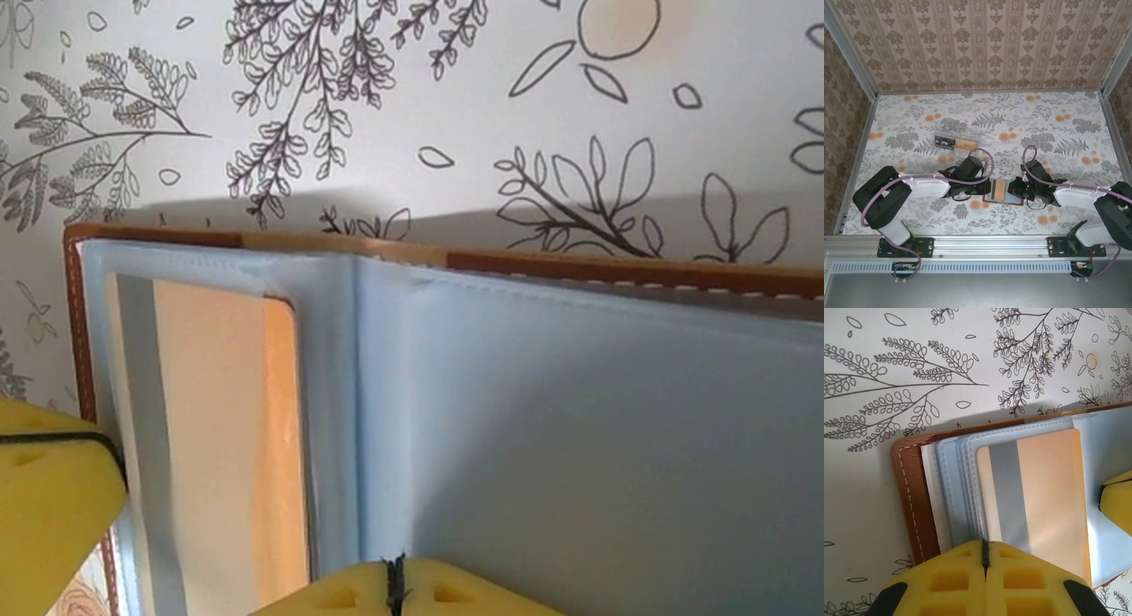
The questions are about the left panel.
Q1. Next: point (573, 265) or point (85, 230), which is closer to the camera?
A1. point (573, 265)

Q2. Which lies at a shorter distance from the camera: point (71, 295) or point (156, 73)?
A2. point (156, 73)

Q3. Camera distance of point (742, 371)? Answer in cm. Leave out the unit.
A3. 6.2

